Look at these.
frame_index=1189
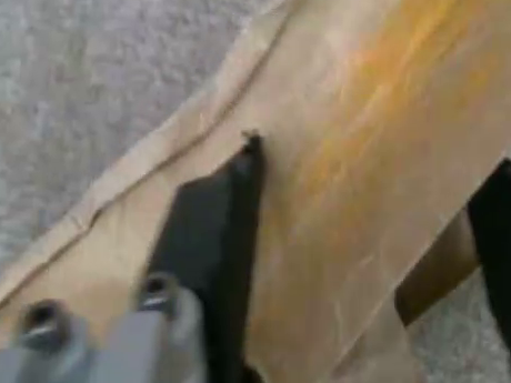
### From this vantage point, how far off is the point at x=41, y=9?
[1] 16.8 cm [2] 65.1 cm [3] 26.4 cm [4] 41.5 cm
1

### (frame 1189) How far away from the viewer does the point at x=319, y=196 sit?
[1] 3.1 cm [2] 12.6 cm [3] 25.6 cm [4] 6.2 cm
2

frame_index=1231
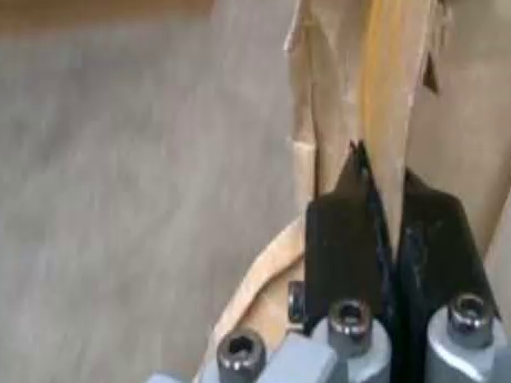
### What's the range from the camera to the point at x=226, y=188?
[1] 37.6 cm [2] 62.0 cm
2

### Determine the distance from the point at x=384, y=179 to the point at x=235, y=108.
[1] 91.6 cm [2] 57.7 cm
2

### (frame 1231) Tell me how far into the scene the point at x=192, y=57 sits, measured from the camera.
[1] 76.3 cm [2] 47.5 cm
1

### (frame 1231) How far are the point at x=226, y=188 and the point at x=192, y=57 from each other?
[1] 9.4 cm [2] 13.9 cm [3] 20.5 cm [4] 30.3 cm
3

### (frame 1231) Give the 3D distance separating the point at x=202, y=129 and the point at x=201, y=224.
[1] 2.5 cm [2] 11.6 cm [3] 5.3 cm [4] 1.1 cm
2

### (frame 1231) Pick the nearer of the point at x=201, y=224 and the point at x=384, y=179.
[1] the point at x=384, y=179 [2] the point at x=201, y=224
1

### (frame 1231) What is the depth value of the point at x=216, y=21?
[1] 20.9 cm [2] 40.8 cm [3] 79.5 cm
3

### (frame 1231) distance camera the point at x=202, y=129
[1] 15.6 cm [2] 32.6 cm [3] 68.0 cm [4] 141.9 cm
3

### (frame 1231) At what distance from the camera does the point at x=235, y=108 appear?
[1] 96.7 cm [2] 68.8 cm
2

